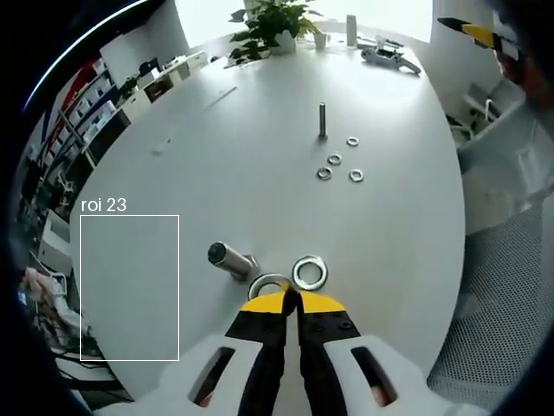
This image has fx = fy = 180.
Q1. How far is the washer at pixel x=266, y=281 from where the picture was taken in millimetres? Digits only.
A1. 130

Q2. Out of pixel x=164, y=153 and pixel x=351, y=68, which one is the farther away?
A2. pixel x=351, y=68

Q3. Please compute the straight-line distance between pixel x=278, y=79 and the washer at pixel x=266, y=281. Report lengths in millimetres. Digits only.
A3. 510

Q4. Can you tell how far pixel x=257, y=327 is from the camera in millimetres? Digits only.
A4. 68

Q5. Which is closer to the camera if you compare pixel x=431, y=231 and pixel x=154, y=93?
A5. pixel x=431, y=231

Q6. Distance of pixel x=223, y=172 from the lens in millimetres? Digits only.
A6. 256

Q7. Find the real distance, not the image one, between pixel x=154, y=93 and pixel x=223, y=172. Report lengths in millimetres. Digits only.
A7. 3977

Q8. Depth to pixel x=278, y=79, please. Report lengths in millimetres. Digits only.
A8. 417

